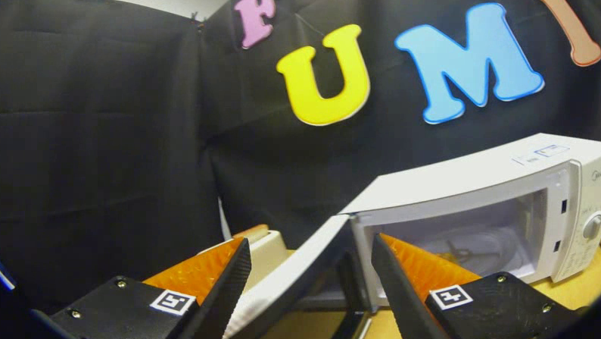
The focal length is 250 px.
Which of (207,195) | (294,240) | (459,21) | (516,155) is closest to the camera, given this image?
(516,155)

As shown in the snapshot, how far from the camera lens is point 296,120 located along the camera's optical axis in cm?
74.8

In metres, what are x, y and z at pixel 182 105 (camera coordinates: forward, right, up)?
(0.928, -0.504, 0.296)

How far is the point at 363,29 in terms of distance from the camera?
0.582m

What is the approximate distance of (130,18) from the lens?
2.403 ft

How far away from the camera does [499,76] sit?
0.398 m

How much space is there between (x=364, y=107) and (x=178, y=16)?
1148 millimetres

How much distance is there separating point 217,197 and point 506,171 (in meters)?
0.966

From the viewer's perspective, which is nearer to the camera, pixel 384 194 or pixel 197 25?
pixel 384 194

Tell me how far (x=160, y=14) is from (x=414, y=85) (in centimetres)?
123.8

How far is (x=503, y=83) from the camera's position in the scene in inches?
15.56

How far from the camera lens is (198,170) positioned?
94.2cm

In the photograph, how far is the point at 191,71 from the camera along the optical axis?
3.225ft

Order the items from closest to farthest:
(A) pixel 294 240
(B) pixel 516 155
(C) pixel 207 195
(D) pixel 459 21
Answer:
(B) pixel 516 155, (D) pixel 459 21, (A) pixel 294 240, (C) pixel 207 195

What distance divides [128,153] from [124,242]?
1.168ft

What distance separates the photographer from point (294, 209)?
0.800 m

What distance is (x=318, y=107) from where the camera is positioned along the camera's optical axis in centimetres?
69.9

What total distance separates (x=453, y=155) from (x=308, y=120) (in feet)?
1.394

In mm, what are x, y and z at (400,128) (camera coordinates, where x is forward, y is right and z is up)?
(577, 251, 113)

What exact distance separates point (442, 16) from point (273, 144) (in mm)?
681

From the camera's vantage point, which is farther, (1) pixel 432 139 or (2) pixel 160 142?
(2) pixel 160 142

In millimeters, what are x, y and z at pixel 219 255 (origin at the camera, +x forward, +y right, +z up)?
(128, -45, -57)

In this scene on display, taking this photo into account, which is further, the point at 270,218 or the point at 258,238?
the point at 270,218
